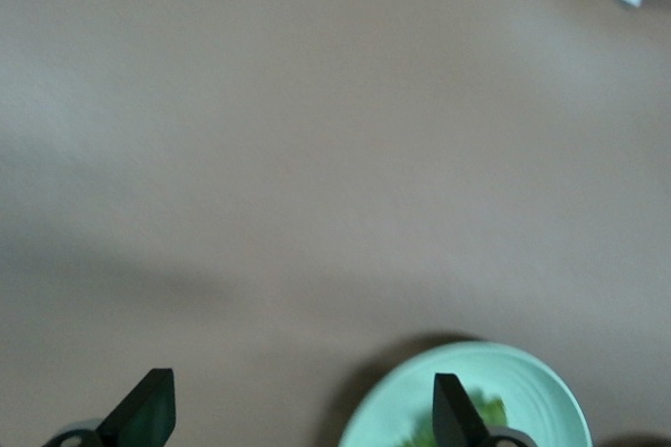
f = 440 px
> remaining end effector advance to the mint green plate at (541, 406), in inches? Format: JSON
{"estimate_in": 6.2}
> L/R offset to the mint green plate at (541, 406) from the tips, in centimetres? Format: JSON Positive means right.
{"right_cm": 16.7}
